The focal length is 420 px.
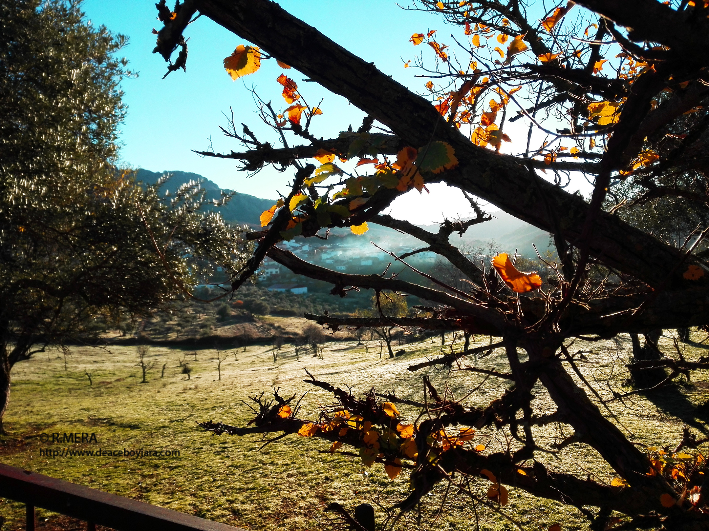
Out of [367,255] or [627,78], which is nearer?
[627,78]

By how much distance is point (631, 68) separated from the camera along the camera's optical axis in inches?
120

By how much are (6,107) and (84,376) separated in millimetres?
13601

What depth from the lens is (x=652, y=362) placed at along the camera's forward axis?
1.57m

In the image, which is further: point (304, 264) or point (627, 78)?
point (627, 78)

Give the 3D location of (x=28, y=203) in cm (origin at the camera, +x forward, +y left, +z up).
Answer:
(591, 463, 88)

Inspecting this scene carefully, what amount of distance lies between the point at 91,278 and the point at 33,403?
8027 mm

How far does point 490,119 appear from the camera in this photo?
2256mm

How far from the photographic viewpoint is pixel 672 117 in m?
1.58

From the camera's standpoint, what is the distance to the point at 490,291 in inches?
50.2

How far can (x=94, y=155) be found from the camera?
28.1ft

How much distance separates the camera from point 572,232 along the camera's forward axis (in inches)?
52.1

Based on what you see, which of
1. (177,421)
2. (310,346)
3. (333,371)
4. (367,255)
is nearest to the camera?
(177,421)

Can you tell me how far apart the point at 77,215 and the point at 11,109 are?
6.41 feet

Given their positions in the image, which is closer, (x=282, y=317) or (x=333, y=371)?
(x=333, y=371)

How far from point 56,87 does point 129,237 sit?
2.92 m

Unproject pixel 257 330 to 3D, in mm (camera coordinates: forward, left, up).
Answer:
(31375, 7308, -4884)

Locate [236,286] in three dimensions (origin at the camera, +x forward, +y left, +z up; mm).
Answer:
(1147, 324, -59)

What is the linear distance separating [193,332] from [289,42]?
1306 inches

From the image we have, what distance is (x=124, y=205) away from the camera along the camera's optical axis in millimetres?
7402

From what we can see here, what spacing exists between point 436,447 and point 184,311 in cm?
883

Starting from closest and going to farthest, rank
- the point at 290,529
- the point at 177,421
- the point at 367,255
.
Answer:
the point at 290,529 < the point at 177,421 < the point at 367,255

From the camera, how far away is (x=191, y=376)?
16797 mm
